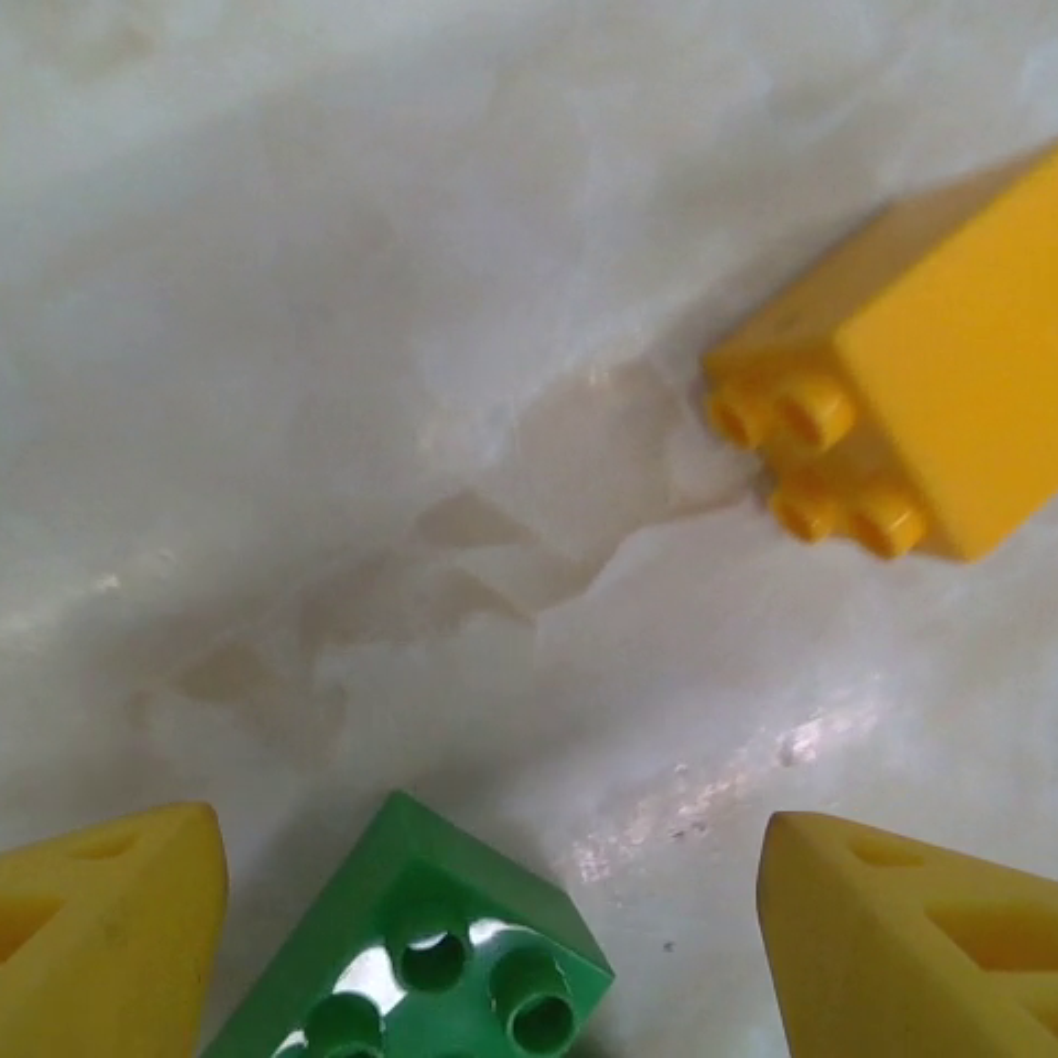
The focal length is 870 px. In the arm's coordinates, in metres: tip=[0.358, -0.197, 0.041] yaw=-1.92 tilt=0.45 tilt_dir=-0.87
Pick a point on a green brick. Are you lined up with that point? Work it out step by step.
Green brick: pixel (424, 948)
Spot straight below the gripper: (448, 774)
Error right in the picture ≈ -0.007 m
Error up in the picture ≈ -0.014 m
Picture right, in the arm's axes = (cos(yaw), sin(yaw)) = (cos(-1.92), sin(-1.92)) = (-0.342, -0.940)
Picture up, in the arm's axes = (-sin(yaw), cos(yaw)) = (0.940, -0.342)
Move = error right · picture right + error up · picture up = -0.007 · (-0.342, -0.940) + (-0.014) · (0.940, -0.342) = (-0.011, 0.011) m
Goal = tip + move = (0.358, -0.197) + (-0.011, 0.011) = (0.347, -0.186) m
Distance to move = √((-0.011)² + 0.011²) = 0.016 m
Lined up (within 0.02 m)? 0.016 < 0.02, so yes
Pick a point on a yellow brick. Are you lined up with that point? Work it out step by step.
Yellow brick: pixel (964, 353)
Spot straight below the gripper: (448, 774)
Error right in the picture ≈ 0.049 m
Error up in the picture ≈ 0.054 m
Picture right, in the arm's axes = (cos(yaw), sin(yaw)) = (cos(-1.92), sin(-1.92)) = (-0.342, -0.940)
Picture up, in the arm's axes = (-sin(yaw), cos(yaw)) = (0.940, -0.342)
Move = error right · picture right + error up · picture up = 0.049 · (-0.342, -0.940) + 0.054 · (0.940, -0.342) = (0.034, -0.065) m
Goal = tip + move = (0.358, -0.197) + (0.034, -0.065) = (0.392, -0.262) m
Distance to move = √(0.034² + (-0.065)²) = 0.073 m
Lined up (within 0.02 m)? 0.073 ≥ 0.02, so no
